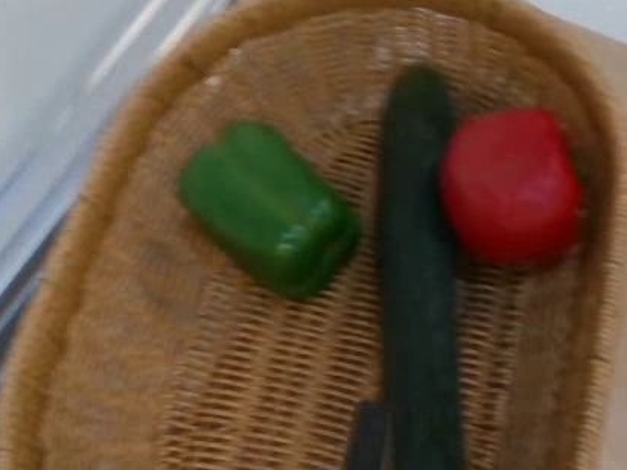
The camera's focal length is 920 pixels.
the green pepper at (x=256, y=196) length - 0.089m
the green pepper at (x=256, y=196) est. width - 0.058m
width of the red pepper at (x=509, y=183) - 0.061m
